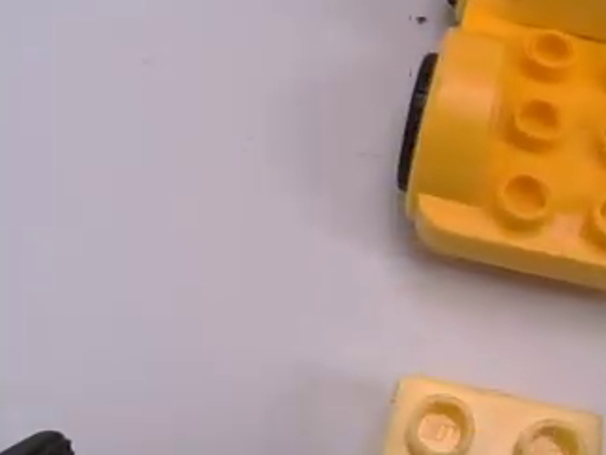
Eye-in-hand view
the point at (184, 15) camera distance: 16.9 cm.
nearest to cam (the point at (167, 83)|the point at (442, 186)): The point at (442, 186).
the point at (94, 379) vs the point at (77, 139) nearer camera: The point at (94, 379).
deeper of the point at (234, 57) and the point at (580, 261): The point at (234, 57).
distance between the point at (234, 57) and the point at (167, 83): 1.5 cm.
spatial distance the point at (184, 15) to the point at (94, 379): 8.2 cm.
